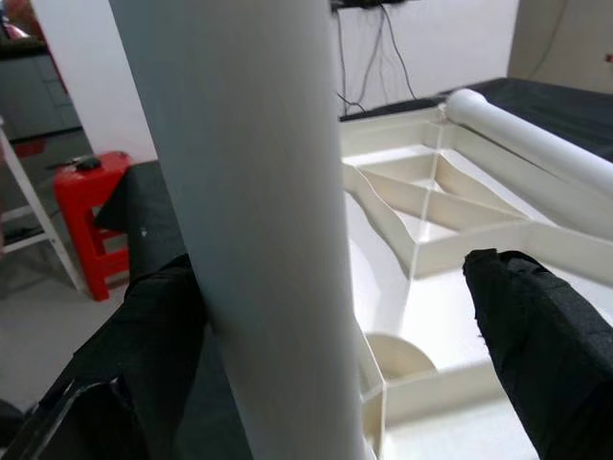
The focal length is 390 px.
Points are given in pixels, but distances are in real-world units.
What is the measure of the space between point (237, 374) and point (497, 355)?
59mm

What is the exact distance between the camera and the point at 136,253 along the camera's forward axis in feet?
1.148

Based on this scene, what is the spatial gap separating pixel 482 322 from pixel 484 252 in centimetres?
1.7

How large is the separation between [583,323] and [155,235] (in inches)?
14.31

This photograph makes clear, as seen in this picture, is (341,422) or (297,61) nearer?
(297,61)

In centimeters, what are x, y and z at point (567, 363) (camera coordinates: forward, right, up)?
(6.2, 4.2, -2.2)

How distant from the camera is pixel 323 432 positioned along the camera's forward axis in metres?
0.098

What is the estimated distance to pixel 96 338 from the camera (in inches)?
2.62

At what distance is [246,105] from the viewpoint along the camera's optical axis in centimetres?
6.1

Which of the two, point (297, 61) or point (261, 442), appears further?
point (261, 442)

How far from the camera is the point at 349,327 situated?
93 millimetres

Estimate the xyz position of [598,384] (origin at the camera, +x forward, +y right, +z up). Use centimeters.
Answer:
(6.0, 4.5, -2.5)

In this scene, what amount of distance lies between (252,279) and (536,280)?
2.20 inches

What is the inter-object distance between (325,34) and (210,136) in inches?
1.03

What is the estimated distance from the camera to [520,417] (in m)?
0.077

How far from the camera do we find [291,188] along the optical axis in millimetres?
69

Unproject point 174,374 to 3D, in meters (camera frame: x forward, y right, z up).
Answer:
(0.073, -0.025, -0.028)

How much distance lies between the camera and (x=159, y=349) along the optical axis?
6.8 cm

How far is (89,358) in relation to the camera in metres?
0.062

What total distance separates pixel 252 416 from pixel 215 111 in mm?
76

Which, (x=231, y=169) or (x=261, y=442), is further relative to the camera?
(x=261, y=442)
